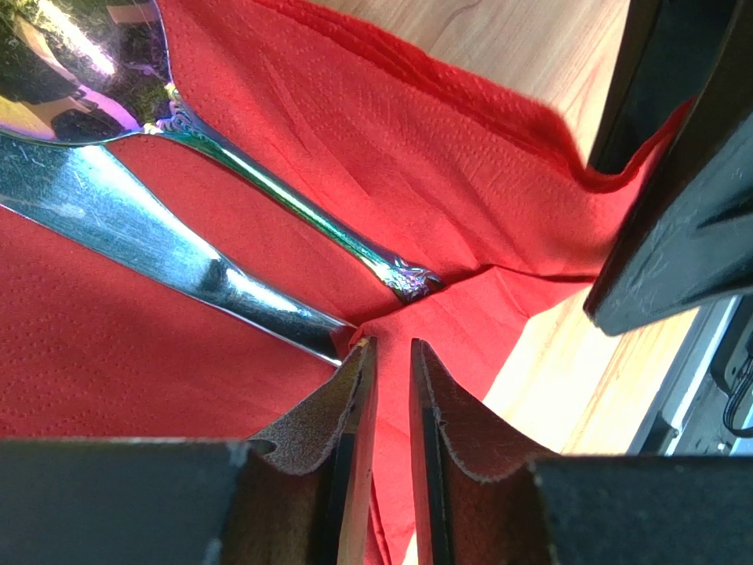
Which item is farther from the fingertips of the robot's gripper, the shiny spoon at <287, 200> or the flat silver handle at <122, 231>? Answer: flat silver handle
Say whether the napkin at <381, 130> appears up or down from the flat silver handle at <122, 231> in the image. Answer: up
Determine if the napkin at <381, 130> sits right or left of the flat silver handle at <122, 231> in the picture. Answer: right
